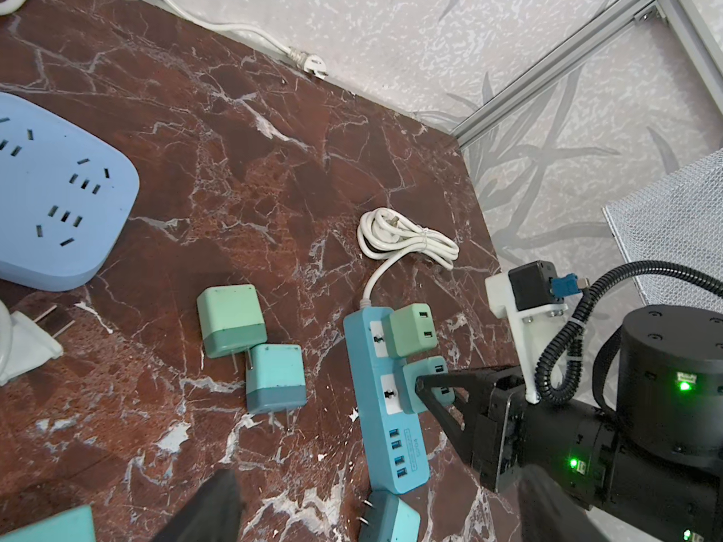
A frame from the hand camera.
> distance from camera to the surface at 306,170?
The range from the camera to the surface at 306,170 is 44.0 cm.
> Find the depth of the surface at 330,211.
The camera is separated from the surface at 330,211 by 44.3 cm.
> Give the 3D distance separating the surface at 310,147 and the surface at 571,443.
The surface at 310,147 and the surface at 571,443 sit about 37.7 cm from each other.
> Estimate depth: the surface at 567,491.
Measured from the camera, the surface at 567,491 is 24.4 cm away.
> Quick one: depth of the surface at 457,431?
Looking through the camera, the surface at 457,431 is about 29.8 cm away.
